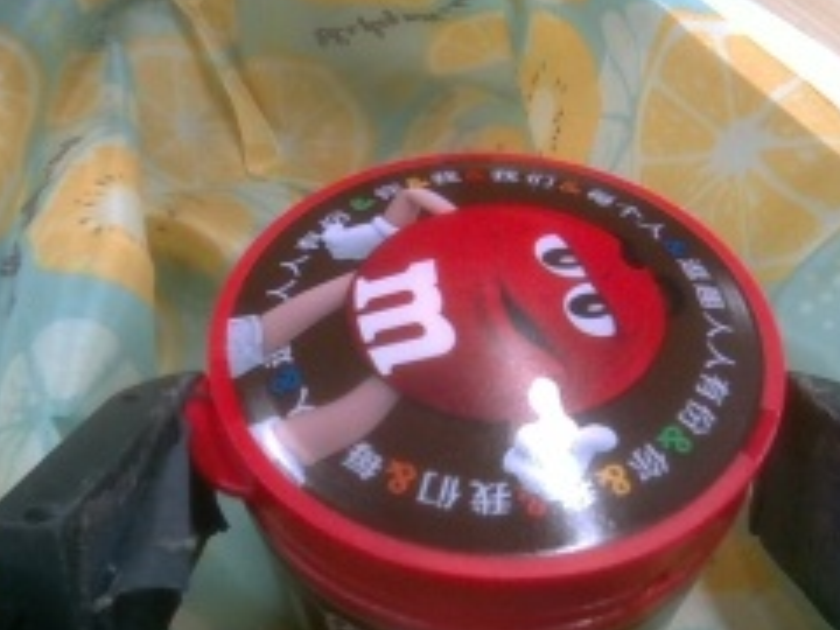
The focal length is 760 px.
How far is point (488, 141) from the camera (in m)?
0.19
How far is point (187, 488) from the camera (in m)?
0.08
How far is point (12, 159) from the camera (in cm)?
14.2
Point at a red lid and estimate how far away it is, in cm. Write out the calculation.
Position in the image: (495, 351)
Edge pixels: (215, 400), (782, 400)
Apparent size = 782 - 215 = 567 px
Physical size ≈ 5.8 cm
Distance from the camera = focal length × physical size / apparent size = 760 × 5.8 / 567 = 7.8 cm
